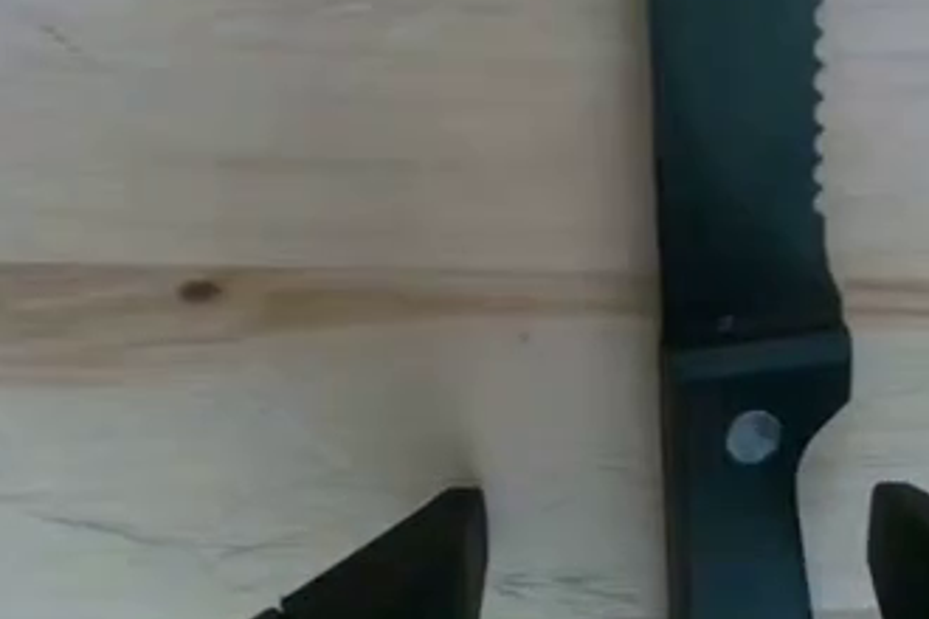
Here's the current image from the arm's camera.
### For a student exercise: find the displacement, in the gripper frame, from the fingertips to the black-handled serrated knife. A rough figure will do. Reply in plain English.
0.01m to the right, 0.02m up and 0.01m back to reach the black-handled serrated knife.

